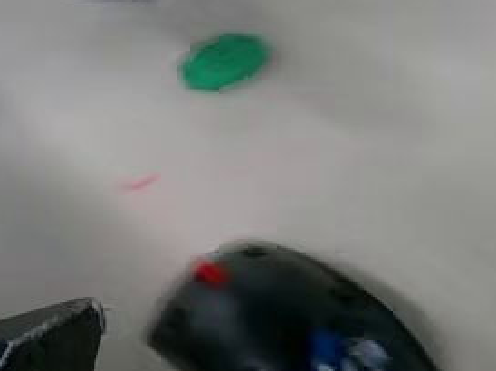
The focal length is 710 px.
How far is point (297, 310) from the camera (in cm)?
22.0
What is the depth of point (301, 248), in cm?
27.3
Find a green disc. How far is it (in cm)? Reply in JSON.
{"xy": [227, 60], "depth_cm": 36.8}
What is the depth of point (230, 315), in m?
0.227
